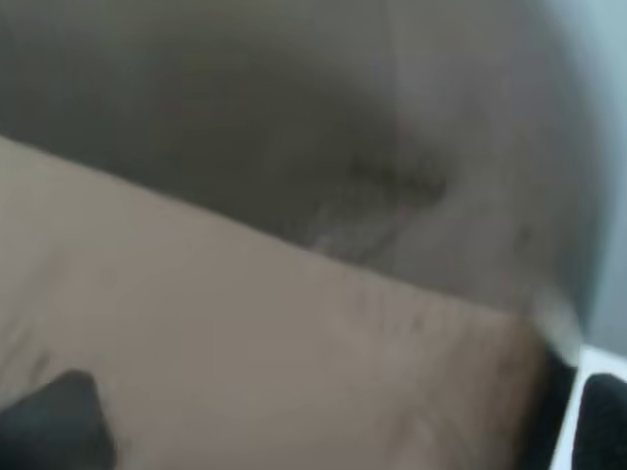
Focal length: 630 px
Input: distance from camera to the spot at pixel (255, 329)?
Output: 26.6cm
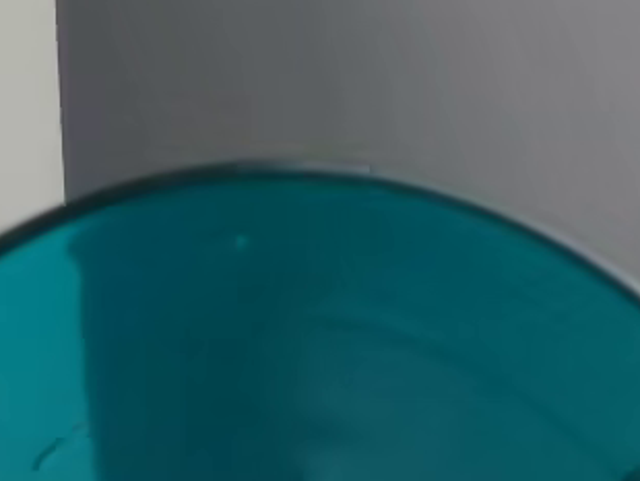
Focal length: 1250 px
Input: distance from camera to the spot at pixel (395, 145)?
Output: 43.3cm
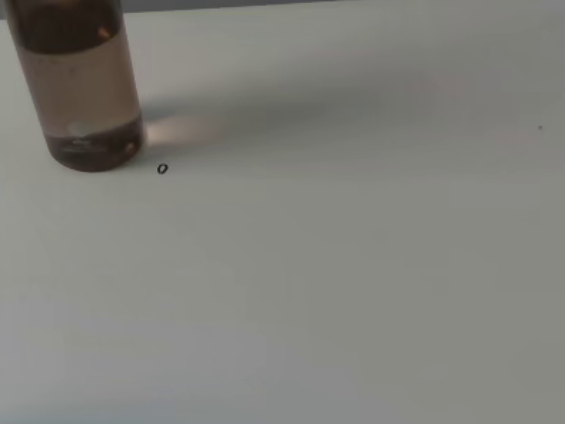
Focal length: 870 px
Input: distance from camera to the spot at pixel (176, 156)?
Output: 55.1cm
